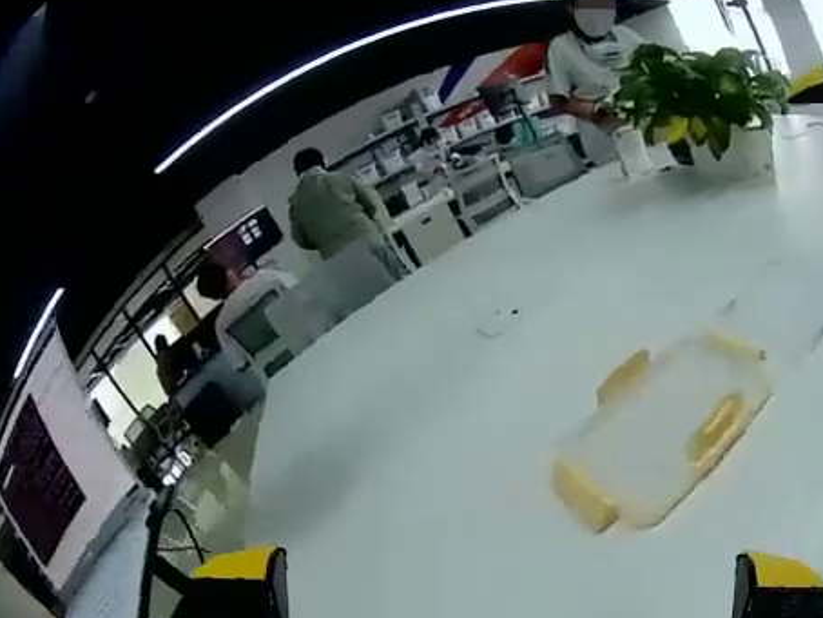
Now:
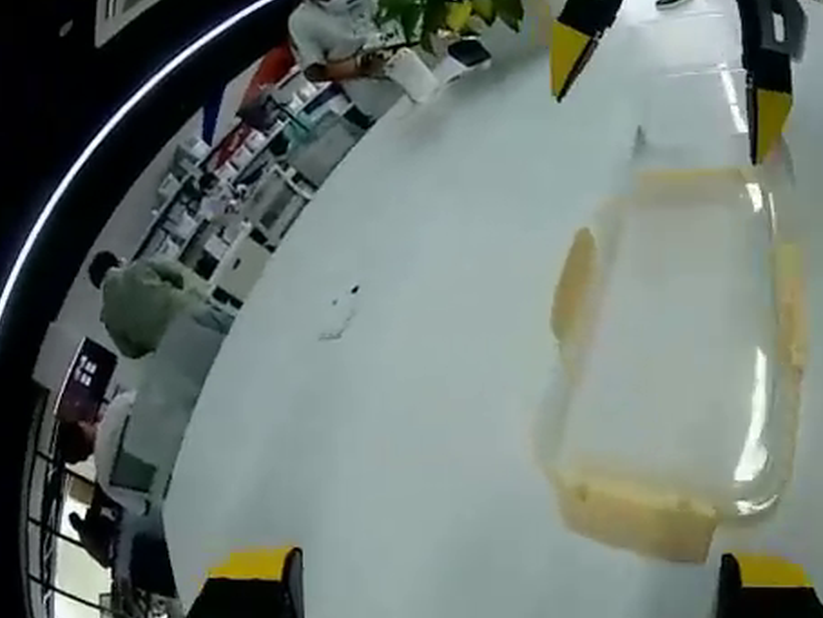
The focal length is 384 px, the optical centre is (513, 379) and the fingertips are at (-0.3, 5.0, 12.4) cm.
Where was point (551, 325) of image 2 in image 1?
[598, 391]
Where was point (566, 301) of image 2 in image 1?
[612, 383]
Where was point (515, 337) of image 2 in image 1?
[584, 391]
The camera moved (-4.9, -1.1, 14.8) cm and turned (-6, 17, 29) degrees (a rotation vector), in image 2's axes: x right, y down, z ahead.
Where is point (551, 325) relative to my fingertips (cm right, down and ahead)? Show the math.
In image 1: (598, 391)
Lens distortion: small
Without the rotation = (598, 391) rotated by (6, -17, -29) degrees = (473, 338)
Disparity in x = 473 - 551 = -78 px
Pixels from centre = 473 - 513 = -40 px
Depth = (focal length × move right - pixels from centre × move ahead) / disparity = (384 × (-4.9) - (-40) × 14.8) / (-78) = (-1881.6 - (-592)) / (-78) = -1289.6 / (-78) = 16.5 cm
Right of the camera = (x - centre x) × depth / focal length = (551 - 513) × 16.5 / 384 = 1.6 cm
Down from the camera = (y - centre y) × depth / focal length = (325 - 379) × 16.5 / 384 = -2.3 cm
From the fingertips = (right, down, depth) - fingertips = (1.6, -2.3, 16.5) - (-0.3, 5.0, 12.4) = (1.9, -7.3, 4.1) cm
Between the fingers? no
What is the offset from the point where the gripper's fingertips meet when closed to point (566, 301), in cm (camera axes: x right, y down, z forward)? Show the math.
In image 1: (612, 383)
Lens distortion: small
Without the rotation = (612, 383) rotated by (6, -17, -29) degrees = (481, 325)
Disparity in x = 481 - 566 = -85 px
Pixels from centre = 481 - 513 = -32 px
Depth = (focal length × move right - pixels from centre × move ahead) / disparity = (384 × (-4.9) - (-32) × 14.8) / (-85) = (-1881.6 - (-473.6)) / (-85) = -1408 / (-85) = 16.6 cm
Right of the camera = (x - centre x) × depth / focal length = (566 - 513) × 16.6 / 384 = 2.3 cm
Down from the camera = (y - centre y) × depth / focal length = (301 - 379) × 16.6 / 384 = -3.4 cm
From the fingertips = (right, down, depth) - fingertips = (2.3, -3.4, 16.6) - (-0.3, 5.0, 12.4) = (2.6, -8.4, 4.2) cm
Between the fingers? no
